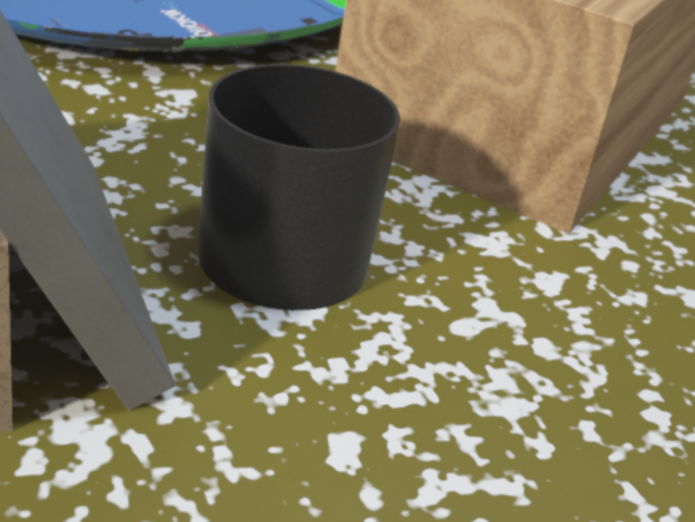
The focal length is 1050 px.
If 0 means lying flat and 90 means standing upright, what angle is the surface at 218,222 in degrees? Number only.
89
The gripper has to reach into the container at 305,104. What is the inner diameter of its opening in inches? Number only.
2
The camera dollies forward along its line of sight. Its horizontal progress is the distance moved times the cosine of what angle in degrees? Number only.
34
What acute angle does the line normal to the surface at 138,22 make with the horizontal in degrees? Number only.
90
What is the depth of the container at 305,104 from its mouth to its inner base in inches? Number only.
2
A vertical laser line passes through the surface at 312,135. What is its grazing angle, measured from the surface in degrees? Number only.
1
